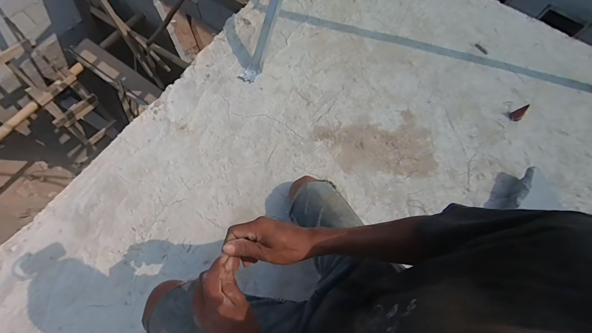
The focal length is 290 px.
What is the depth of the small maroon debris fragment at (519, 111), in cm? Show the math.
Opposite edges: (508, 117), (529, 105)
Physical size ≈ 8.9 cm
Apparent size = √((529 − 508)² + (117 − 105)²) = 24 px
Distance = focal length × physical size / apparent size = 290 × 8.9 / 24 = 107.5 cm
